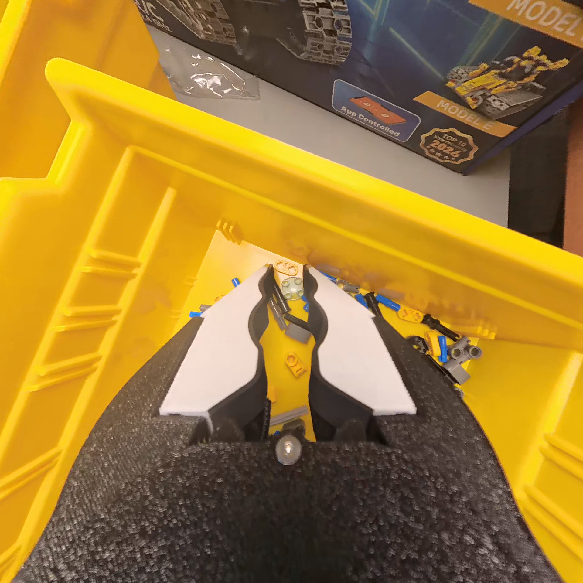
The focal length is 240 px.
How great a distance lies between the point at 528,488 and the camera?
103 mm

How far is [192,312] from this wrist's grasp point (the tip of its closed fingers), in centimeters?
7.1

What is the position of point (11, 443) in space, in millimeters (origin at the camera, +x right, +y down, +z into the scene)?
(-102, 55, 89)

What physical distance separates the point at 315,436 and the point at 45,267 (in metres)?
0.159

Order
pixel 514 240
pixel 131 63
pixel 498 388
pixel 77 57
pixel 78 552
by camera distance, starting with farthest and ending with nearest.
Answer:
pixel 498 388 → pixel 131 63 → pixel 77 57 → pixel 514 240 → pixel 78 552

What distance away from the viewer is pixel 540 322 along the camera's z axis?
0.093 m

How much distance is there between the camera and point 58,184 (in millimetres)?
73

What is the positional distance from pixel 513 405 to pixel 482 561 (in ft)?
0.379

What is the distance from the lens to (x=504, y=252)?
6.0 cm

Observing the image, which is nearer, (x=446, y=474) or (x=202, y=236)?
(x=446, y=474)

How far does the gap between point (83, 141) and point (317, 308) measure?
9.6cm

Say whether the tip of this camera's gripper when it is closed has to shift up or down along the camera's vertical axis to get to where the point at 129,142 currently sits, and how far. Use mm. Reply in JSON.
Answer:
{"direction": "up", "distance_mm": 38}

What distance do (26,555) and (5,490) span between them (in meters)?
0.054

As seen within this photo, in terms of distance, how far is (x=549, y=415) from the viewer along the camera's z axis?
10.6cm

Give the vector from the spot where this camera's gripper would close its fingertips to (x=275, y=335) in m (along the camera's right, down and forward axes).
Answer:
(-0.010, 0.043, 0.007)

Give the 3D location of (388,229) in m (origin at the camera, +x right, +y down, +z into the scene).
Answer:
(0.029, -0.018, 0.073)

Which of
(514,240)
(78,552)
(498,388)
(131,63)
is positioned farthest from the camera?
(498,388)

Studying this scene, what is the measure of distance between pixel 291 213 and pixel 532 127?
0.393ft

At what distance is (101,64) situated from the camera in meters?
0.089

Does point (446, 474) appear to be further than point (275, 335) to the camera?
No

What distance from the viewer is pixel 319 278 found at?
0.119 metres

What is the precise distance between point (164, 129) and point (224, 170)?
0.019m

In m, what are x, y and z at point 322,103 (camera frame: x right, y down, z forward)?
(0.020, -0.121, 0.158)

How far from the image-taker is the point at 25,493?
10.3cm

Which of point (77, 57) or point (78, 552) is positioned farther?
point (77, 57)

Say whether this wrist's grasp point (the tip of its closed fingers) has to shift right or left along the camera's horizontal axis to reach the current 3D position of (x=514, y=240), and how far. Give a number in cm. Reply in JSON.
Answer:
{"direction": "right", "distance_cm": 5.5}

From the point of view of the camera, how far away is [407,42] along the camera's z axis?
9.9 cm
